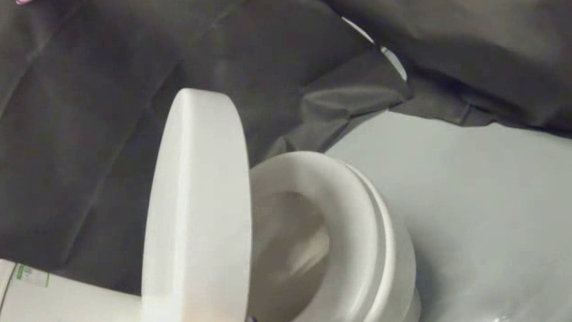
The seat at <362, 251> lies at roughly 9.8 in from the camera.
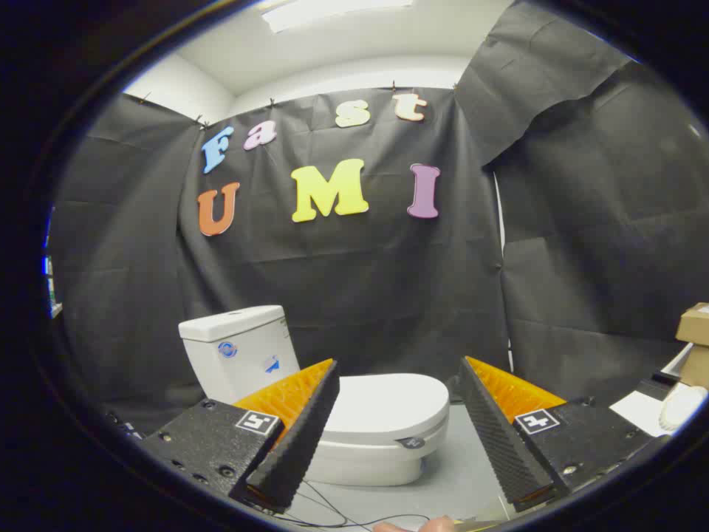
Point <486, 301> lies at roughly 39.8 in from the camera.
